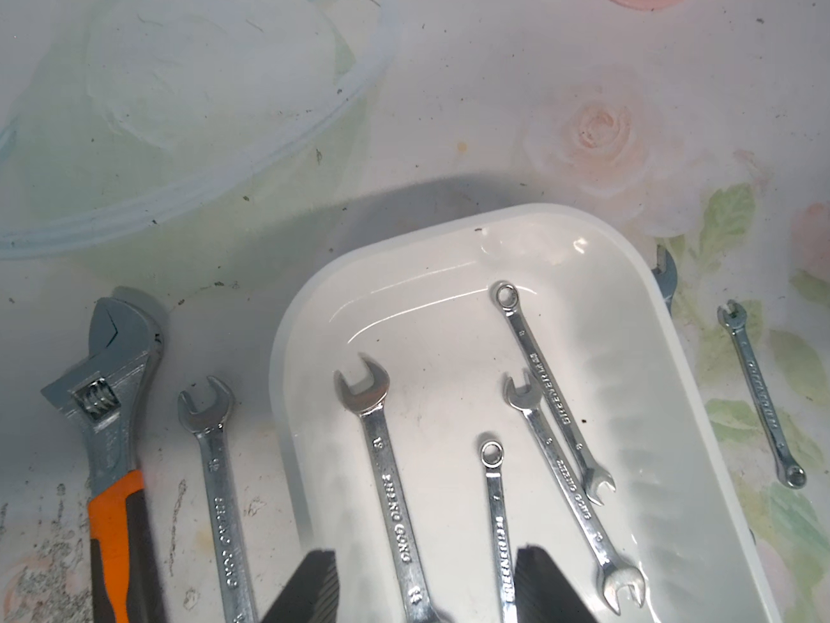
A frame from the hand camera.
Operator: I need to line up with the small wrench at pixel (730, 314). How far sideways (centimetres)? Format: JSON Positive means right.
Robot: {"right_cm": 17.8}
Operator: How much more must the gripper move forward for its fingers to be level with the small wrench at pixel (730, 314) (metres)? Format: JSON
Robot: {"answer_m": 0.159}
